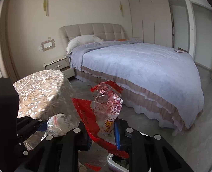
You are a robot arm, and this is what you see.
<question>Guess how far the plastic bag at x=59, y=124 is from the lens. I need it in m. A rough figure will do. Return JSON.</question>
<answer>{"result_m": 0.12}</answer>
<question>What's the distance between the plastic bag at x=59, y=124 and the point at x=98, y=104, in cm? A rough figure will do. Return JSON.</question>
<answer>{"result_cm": 8}</answer>
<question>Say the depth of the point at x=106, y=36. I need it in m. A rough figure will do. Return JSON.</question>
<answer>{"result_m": 2.10}</answer>
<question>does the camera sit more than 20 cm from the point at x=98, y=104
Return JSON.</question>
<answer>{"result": false}</answer>
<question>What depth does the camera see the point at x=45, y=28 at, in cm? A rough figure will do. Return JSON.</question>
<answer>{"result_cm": 122}</answer>
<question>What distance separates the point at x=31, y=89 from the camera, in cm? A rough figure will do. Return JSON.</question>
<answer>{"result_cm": 35}</answer>
